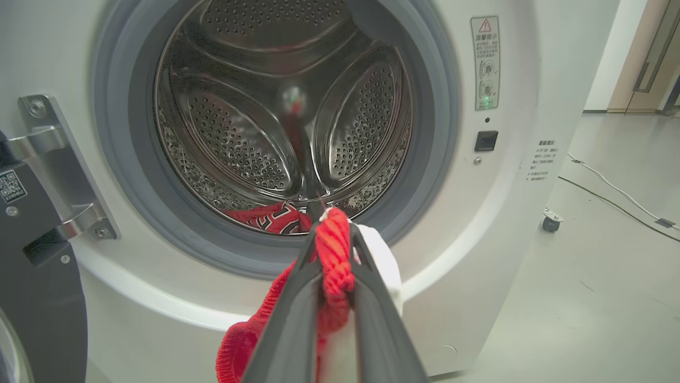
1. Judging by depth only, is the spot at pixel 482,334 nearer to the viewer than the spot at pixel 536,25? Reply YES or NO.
NO
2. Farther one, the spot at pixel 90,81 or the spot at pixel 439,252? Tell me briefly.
Looks like the spot at pixel 439,252.
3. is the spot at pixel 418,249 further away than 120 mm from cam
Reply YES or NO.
YES
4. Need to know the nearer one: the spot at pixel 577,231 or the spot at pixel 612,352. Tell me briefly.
The spot at pixel 612,352 is closer to the camera.
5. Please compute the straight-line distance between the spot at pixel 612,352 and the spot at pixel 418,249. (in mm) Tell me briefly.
My estimate is 578 mm.
